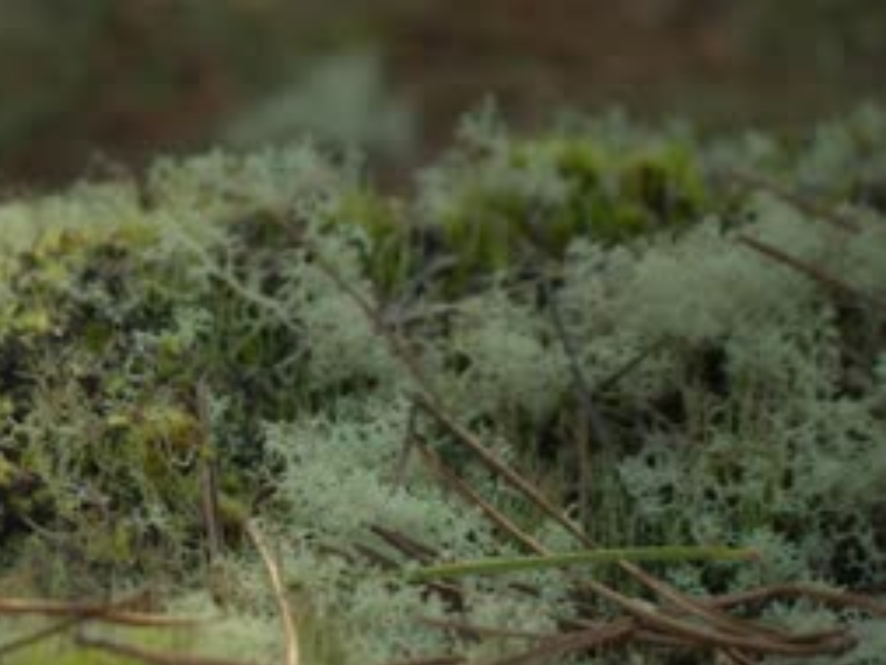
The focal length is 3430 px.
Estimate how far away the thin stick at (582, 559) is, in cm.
65.9
